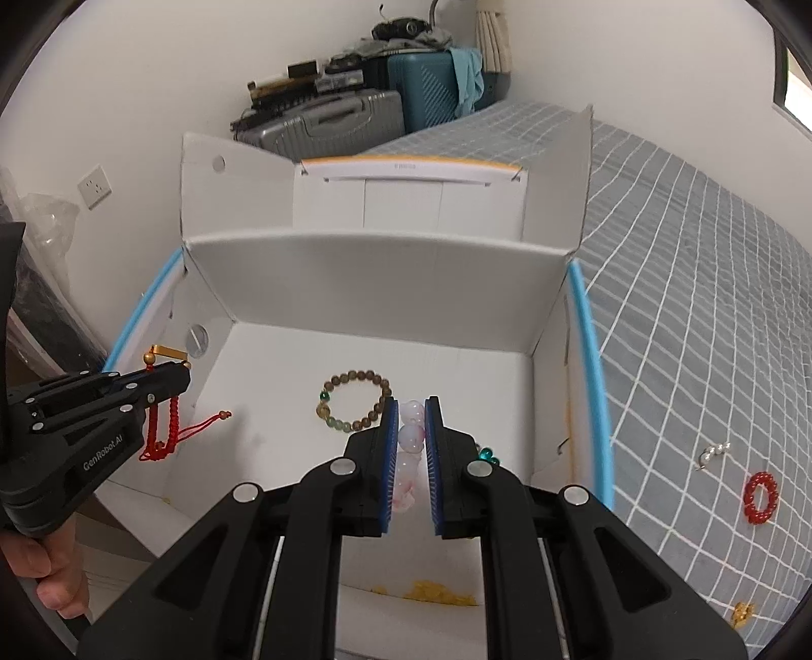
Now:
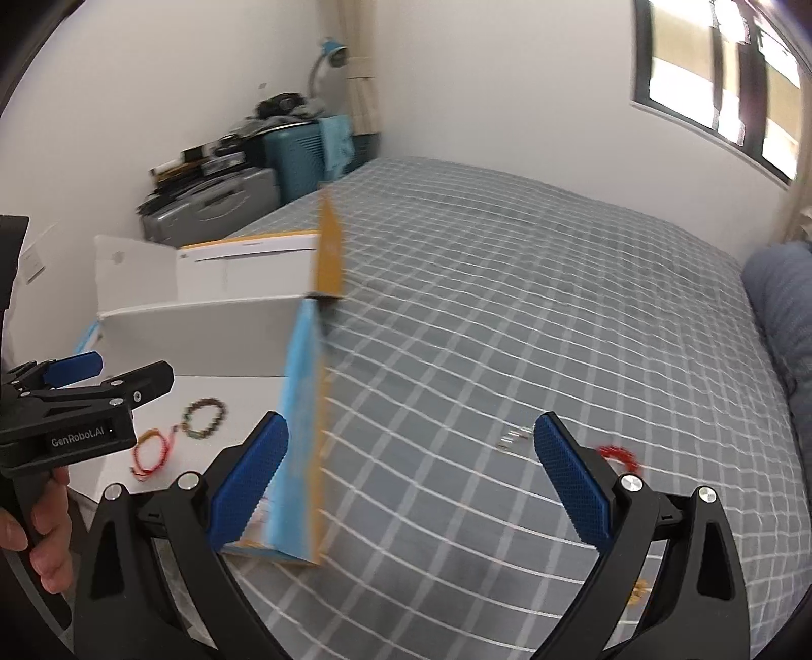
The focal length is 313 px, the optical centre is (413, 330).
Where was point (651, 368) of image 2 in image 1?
[787, 394]
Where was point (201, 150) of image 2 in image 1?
[313, 65]
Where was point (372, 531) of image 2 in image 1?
hidden
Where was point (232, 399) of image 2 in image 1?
[399, 374]
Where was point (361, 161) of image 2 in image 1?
[489, 99]
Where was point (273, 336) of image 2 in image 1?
[492, 298]
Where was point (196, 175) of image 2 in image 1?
[305, 91]
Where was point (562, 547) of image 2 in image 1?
[722, 570]
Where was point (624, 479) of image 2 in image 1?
on the gripper
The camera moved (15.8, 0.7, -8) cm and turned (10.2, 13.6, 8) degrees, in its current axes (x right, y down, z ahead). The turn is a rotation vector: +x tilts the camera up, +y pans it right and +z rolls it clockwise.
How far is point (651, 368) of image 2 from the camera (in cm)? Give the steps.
Same point in image 1: (787, 394)
Lens distortion: too large to triangulate
Depth ~ 39.7 cm
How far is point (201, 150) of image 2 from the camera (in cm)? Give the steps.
Same point in image 1: (313, 65)
Lens distortion: too large to triangulate
Depth ~ 69.5 cm
